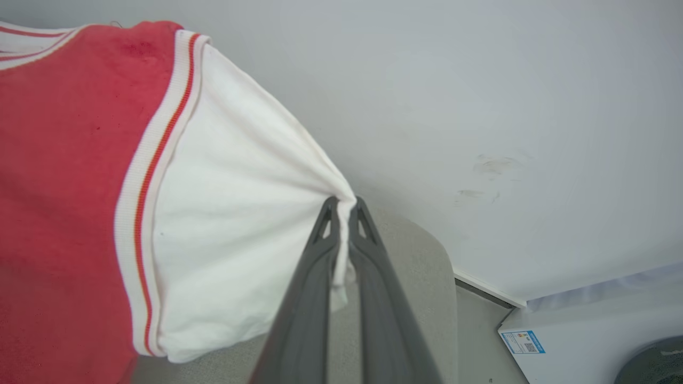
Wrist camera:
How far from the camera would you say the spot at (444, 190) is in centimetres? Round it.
Around 61 cm.
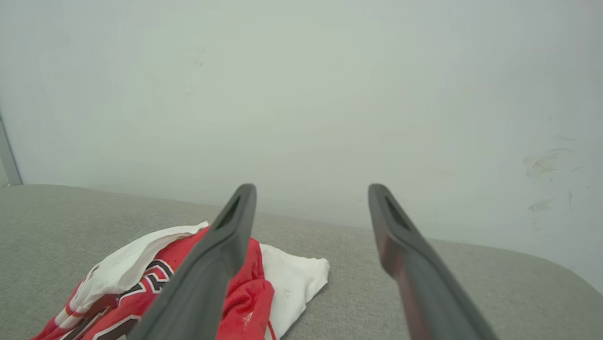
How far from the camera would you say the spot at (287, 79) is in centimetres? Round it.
Around 59 cm.
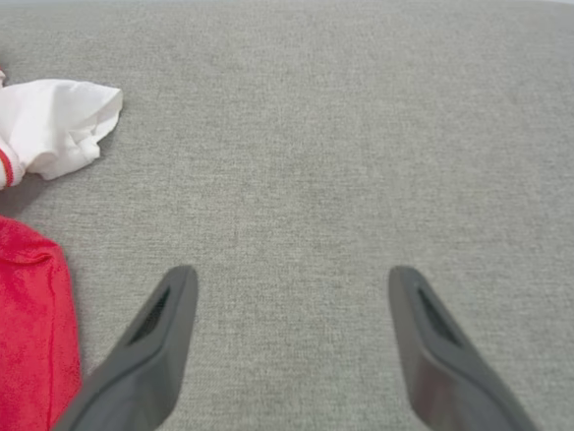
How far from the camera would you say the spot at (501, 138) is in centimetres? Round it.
Around 27 cm.
